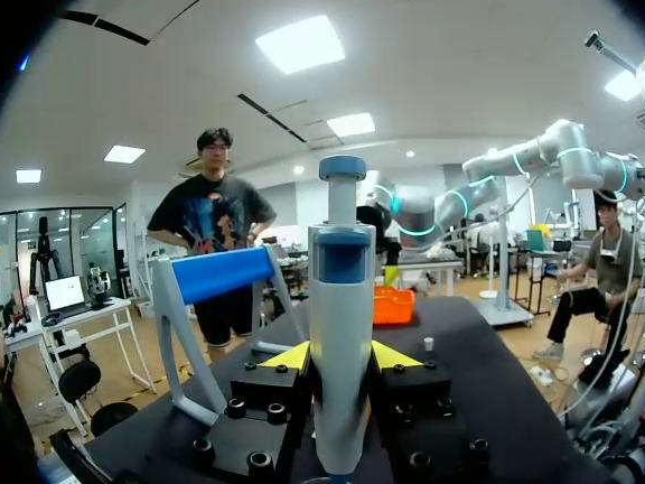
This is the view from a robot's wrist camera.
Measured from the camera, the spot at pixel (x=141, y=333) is 2.4 metres away.
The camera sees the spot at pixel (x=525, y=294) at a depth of 2.5 metres.
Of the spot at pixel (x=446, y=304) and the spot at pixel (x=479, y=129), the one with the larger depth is the spot at pixel (x=479, y=129).
